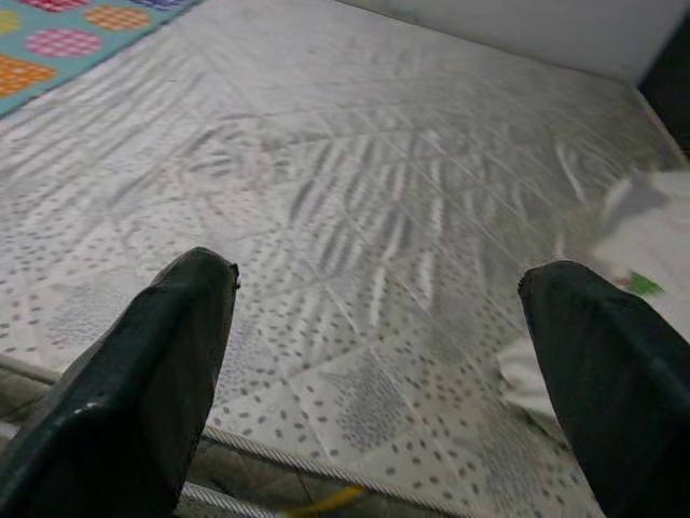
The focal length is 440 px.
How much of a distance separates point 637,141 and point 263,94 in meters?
0.877

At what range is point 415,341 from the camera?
1.659ft

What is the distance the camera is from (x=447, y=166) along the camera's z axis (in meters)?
0.789

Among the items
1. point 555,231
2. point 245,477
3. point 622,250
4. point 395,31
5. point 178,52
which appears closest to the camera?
point 245,477

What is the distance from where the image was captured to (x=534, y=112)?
1038mm

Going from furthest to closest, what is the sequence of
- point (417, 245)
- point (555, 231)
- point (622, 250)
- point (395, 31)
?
point (395, 31)
point (555, 231)
point (417, 245)
point (622, 250)

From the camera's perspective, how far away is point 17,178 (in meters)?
0.563

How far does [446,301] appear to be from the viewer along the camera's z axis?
1.834 feet

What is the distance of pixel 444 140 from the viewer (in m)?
0.853

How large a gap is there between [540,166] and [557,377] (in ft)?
2.853

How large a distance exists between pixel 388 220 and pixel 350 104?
1.146 feet

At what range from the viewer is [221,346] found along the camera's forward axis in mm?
93

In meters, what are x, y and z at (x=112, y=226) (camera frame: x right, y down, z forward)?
(-0.286, -0.034, 0.536)

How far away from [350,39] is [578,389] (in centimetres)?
120.1

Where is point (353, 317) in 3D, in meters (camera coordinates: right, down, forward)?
(0.009, 0.075, 0.510)

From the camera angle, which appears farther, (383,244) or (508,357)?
(383,244)

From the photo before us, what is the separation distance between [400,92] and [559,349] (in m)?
0.957

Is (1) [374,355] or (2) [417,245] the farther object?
(2) [417,245]

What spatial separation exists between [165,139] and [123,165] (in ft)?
0.288

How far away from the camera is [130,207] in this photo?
56.3 centimetres

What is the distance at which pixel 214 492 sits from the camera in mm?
414

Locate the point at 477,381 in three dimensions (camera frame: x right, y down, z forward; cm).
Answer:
(14.7, 14.2, 48.5)

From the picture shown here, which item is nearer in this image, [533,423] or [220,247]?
[533,423]
